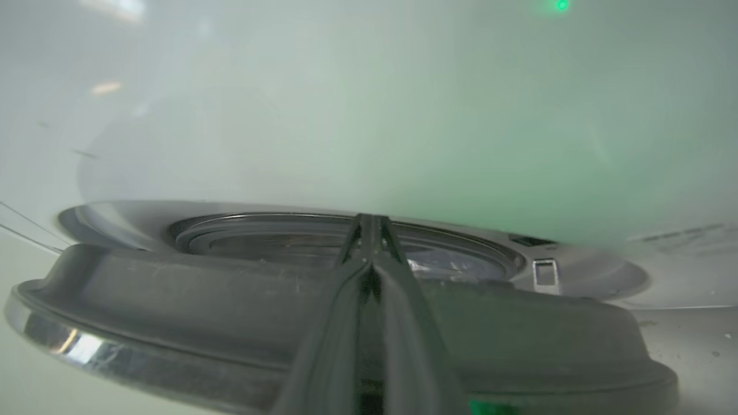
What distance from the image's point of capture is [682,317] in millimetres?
406

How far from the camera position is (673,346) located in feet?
1.341
